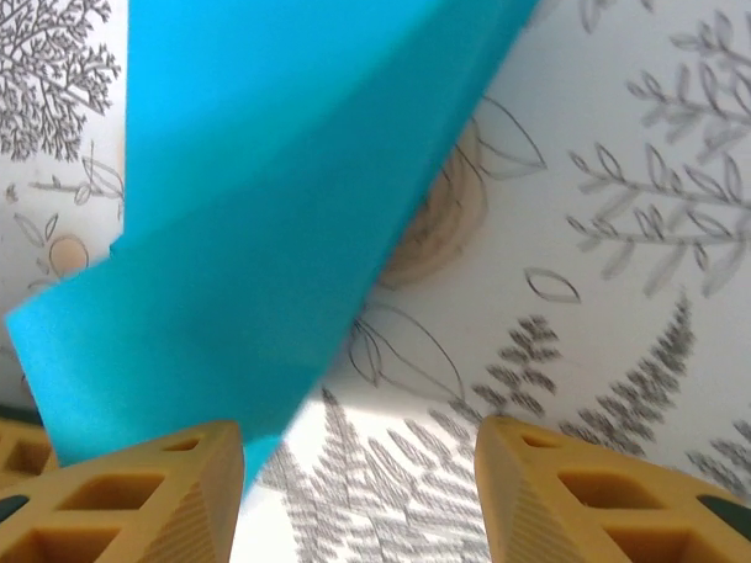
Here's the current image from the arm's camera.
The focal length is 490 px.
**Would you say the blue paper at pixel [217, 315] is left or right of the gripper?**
left

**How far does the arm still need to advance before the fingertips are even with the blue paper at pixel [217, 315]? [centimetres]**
1.6

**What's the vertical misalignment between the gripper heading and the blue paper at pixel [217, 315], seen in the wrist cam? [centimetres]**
up: 1.9

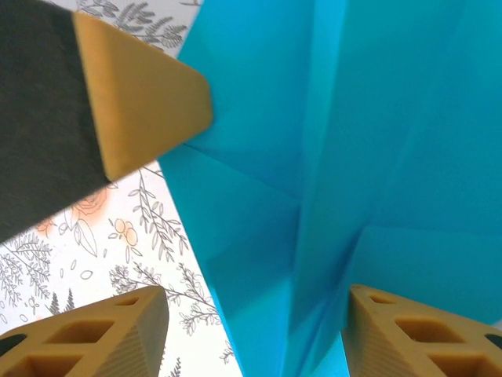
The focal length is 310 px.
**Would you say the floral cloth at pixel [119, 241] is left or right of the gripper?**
left

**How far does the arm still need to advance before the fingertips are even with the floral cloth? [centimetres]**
7.2

